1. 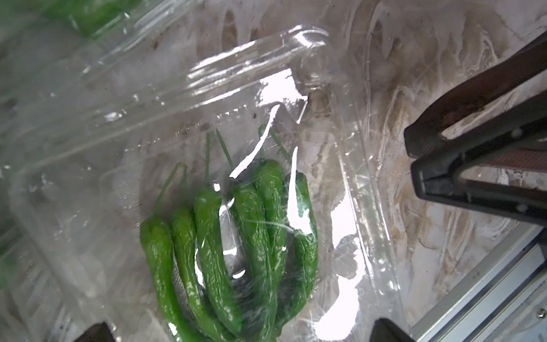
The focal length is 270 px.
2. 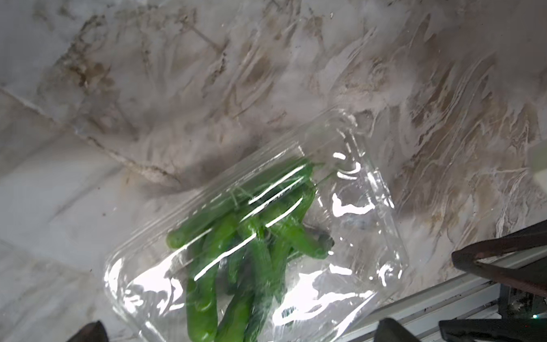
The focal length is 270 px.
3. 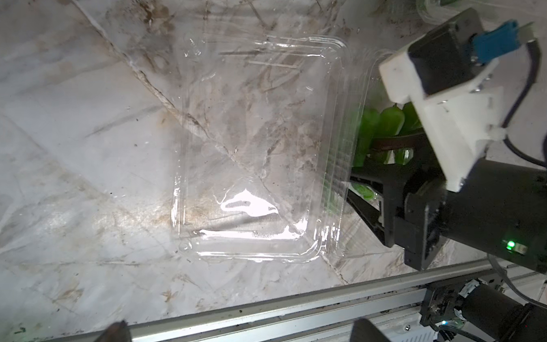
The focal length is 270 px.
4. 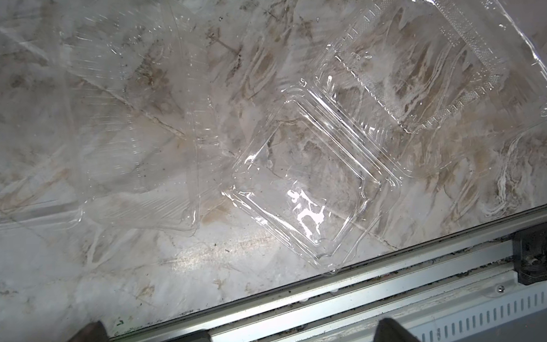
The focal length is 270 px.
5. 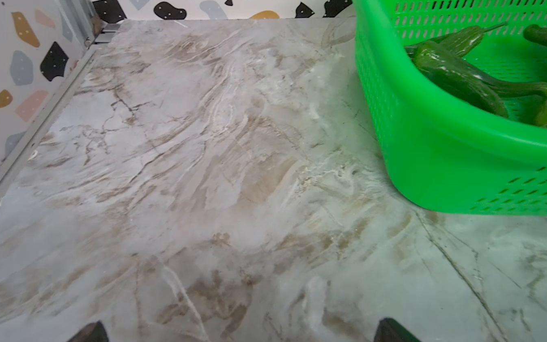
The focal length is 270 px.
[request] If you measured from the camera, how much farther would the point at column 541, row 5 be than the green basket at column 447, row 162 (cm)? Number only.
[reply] 14.0
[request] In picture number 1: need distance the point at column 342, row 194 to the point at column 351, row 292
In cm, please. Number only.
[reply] 7.2
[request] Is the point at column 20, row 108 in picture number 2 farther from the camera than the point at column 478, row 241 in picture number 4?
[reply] No.
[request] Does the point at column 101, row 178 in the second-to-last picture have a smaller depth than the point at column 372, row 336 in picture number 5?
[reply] No.
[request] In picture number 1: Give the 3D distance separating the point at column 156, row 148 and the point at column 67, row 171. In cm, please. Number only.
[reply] 4.6
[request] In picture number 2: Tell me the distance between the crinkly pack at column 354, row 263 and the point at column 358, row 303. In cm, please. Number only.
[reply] 4.5
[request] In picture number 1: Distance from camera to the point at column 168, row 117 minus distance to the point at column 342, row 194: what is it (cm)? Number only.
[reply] -4.6
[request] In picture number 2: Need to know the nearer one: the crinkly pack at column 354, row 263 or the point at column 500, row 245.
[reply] point at column 500, row 245
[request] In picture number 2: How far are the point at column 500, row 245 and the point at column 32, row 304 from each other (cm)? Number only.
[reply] 34.1
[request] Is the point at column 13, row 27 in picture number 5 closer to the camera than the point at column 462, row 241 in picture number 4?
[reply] Yes.
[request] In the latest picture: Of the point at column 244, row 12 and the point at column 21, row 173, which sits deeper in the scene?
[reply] point at column 244, row 12
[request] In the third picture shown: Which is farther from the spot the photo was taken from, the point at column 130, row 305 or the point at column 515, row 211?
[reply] point at column 130, row 305
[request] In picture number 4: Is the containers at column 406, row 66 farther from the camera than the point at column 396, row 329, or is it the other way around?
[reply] containers at column 406, row 66
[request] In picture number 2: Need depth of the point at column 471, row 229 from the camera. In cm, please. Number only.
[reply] 33.7
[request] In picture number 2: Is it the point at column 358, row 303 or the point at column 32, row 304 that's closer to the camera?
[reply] point at column 32, row 304
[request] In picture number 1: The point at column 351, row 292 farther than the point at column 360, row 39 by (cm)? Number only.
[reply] 3.0
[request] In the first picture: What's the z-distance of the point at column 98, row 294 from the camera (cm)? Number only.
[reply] 14.7
